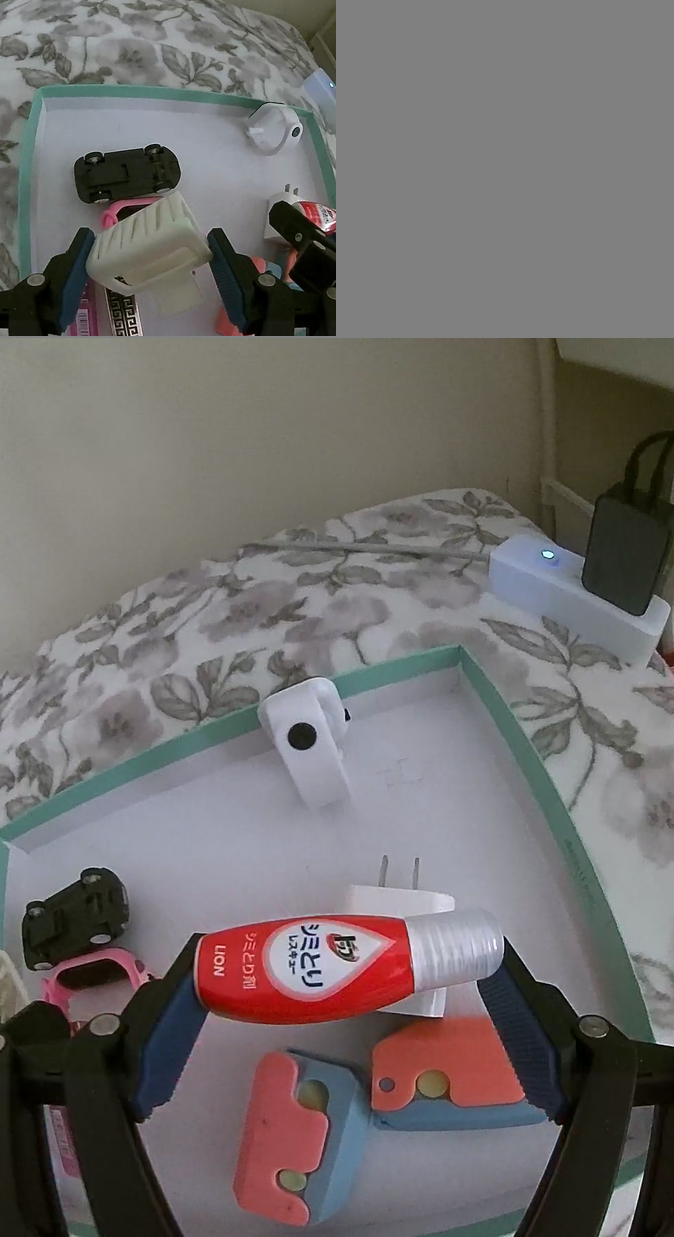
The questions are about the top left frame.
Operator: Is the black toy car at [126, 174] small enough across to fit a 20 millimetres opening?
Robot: Nope.
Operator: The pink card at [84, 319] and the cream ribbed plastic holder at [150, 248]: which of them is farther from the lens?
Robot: The pink card.
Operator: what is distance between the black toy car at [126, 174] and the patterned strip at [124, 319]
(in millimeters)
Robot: Roughly 98 millimetres.
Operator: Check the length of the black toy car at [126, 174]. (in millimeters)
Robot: Roughly 75 millimetres.
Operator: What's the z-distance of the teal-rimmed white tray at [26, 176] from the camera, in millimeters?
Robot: Roughly 150 millimetres.
